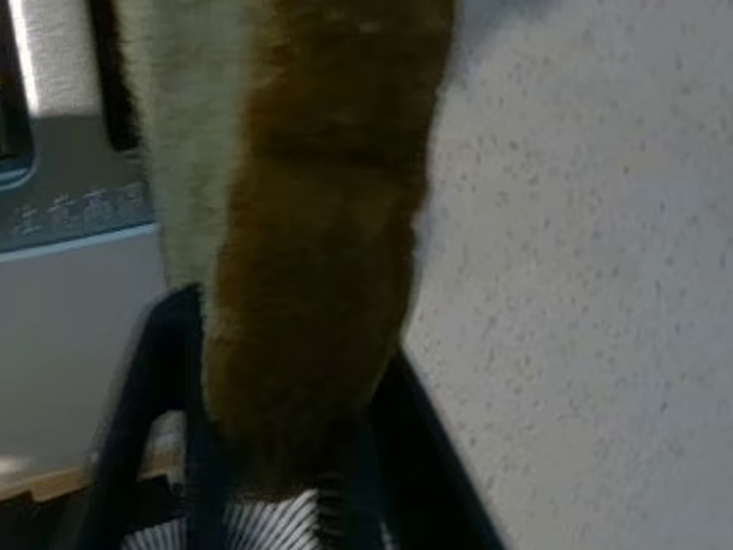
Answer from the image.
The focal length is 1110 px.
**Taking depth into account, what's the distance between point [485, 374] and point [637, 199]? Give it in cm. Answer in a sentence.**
The Euclidean distance from point [485, 374] to point [637, 199] measures 8.2 centimeters.

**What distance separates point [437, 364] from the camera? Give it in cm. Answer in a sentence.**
In this image, the depth of point [437, 364] is roughly 41.1 centimeters.

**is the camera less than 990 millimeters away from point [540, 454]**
Yes.

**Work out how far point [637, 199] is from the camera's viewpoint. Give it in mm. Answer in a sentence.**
Measured from the camera, point [637, 199] is 427 millimeters away.

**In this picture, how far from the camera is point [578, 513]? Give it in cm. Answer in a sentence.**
Point [578, 513] lies at roughly 45.7 centimeters from the camera.

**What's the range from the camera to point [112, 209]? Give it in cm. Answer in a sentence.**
Point [112, 209] lies at roughly 17.1 centimeters from the camera.

